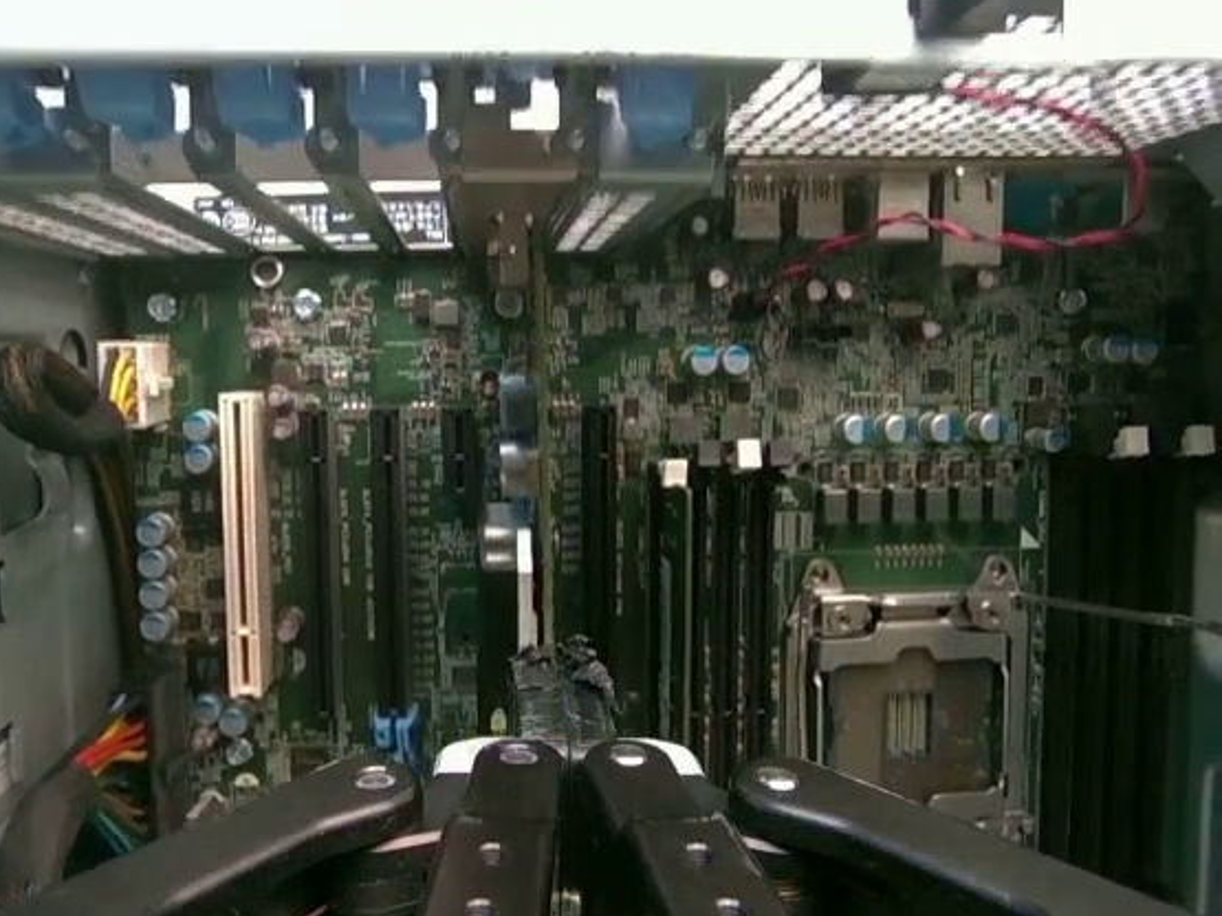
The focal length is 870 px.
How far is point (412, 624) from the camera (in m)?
0.258
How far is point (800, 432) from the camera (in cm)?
25.9
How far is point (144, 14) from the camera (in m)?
0.100
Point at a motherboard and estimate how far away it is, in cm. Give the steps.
Location: (769, 454)
Opposite edges: (141, 523), (1046, 509)
Apparent span = √((1046 - 141)² + (523 - 509)²) = 905 px
Real span ≈ 27.0 cm
Distance = focal length · real span / apparent span = 870 · 27.0 / 905 = 26.0 cm
